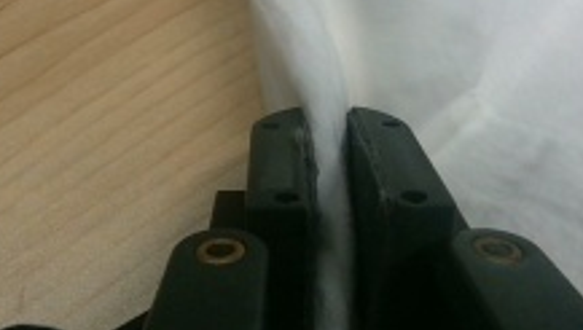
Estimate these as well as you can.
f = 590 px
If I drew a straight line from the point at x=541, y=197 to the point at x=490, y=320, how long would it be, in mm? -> about 46 millimetres
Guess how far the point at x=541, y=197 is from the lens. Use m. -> about 0.102 metres
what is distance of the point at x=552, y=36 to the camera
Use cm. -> about 12.6 centimetres
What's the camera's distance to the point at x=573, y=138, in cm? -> about 11.0 centimetres
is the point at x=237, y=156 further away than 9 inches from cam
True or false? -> false
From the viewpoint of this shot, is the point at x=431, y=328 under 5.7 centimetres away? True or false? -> false
